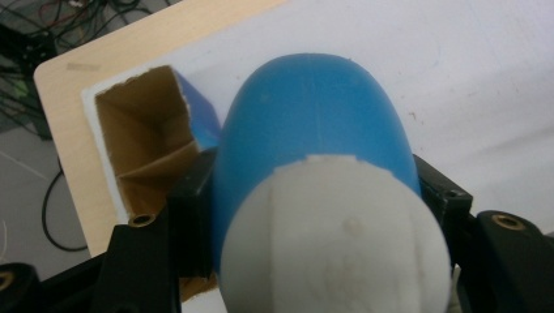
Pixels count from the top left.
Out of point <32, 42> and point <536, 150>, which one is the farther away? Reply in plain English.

Of the pair point <32, 42> and point <536, 150>, the one farther out is point <32, 42>.

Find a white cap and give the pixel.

<333, 240>

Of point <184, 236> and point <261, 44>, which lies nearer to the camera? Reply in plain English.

In this photo, of point <184, 236> and point <261, 44>, the one closer to the camera is point <184, 236>.

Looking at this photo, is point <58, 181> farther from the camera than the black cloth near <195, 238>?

I can't spot any black cloth.

